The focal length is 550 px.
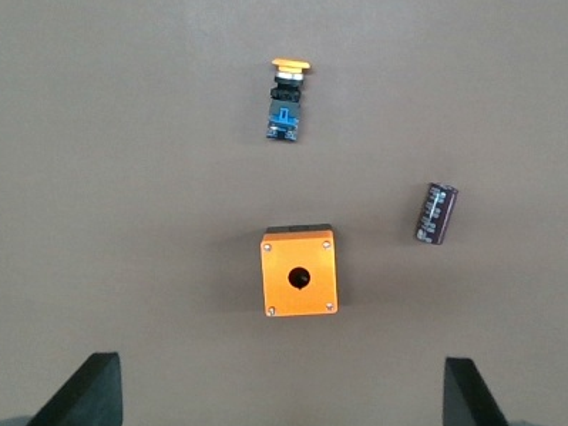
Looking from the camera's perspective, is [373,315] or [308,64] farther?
[373,315]

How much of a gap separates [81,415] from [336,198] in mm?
480

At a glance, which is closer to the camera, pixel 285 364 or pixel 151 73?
pixel 151 73

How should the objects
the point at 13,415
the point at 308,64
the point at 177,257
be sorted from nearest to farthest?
the point at 308,64 < the point at 177,257 < the point at 13,415

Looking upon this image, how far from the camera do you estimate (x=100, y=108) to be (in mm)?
592

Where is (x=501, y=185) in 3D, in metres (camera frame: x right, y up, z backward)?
(0.237, 0.029, -0.583)

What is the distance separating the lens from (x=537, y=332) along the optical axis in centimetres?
61.7

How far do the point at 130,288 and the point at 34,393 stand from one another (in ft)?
0.565

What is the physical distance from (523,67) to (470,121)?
0.079 meters

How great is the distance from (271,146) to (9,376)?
403mm

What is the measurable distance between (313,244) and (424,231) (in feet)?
0.404

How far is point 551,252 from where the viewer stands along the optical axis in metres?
0.596

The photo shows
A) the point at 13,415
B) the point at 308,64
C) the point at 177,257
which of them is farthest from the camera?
the point at 13,415

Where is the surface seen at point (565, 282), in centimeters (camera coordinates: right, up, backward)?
(31.6, -7.9, -60.2)

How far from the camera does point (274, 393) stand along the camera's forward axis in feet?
2.137

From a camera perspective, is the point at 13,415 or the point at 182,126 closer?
the point at 182,126

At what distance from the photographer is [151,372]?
25.77 inches

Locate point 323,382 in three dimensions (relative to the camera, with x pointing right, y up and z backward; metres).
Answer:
(0.047, -0.193, -0.645)

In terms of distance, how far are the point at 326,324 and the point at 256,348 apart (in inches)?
3.31

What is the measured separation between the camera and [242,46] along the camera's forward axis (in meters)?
0.569

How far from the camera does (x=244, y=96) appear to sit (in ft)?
1.903

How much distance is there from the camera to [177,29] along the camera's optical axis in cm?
56.9

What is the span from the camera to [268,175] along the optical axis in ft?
1.959
